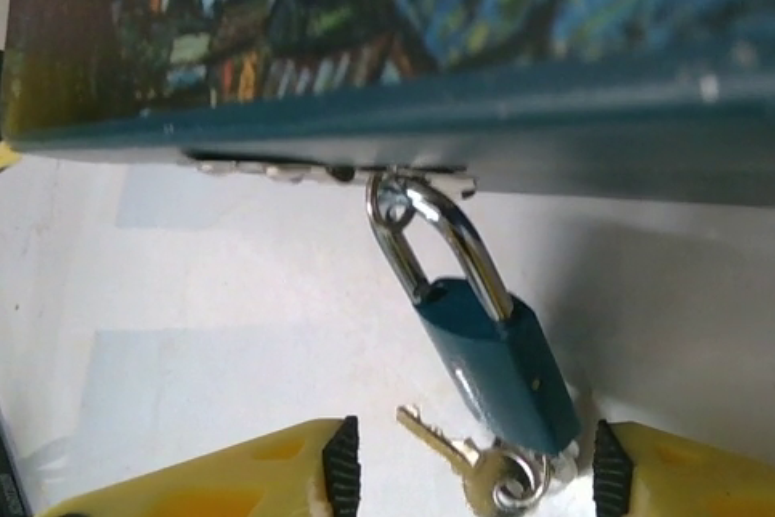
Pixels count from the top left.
For alignment with the silvery shackle near (480, 270), how should the TCP move across and up or down in its own frame (inches)?

You point straight at the silvery shackle near (480, 270) after moving 0.0 inches right and 1.0 inches up.

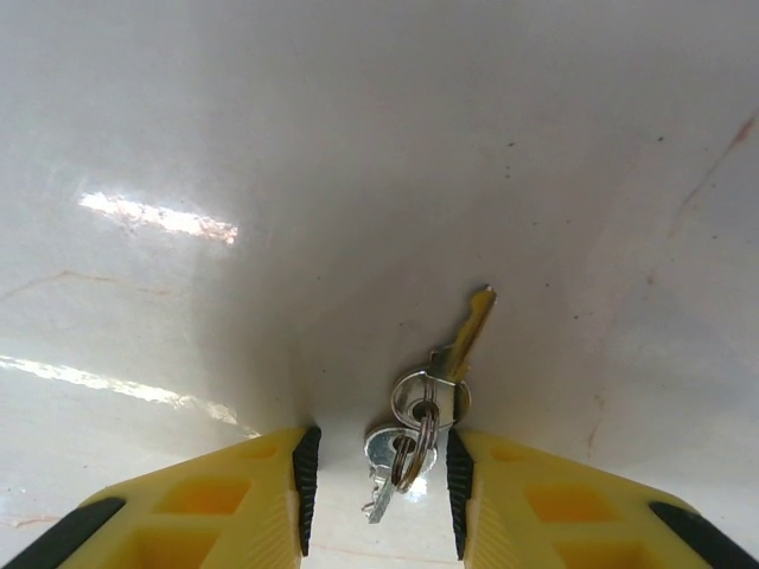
For alignment with the keys near (413, 422), how should the TCP move across and up or down in its own frame (inches)?

You point straight at the keys near (413, 422) after moving 0.2 inches right and 0.4 inches up.

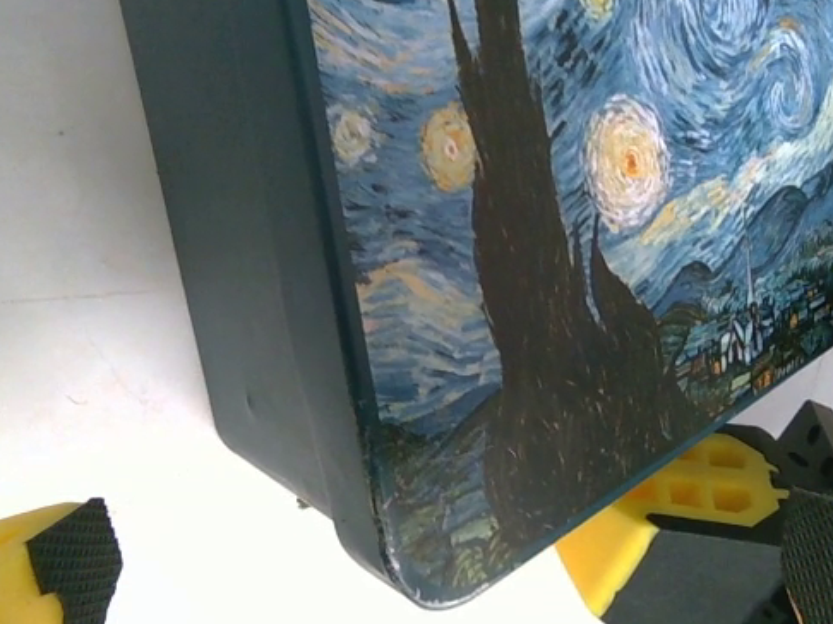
For alignment with the tin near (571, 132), how should the TCP move across and up or down in its own frame (inches)?

You point straight at the tin after moving 0.7 inches right and 1.9 inches up.

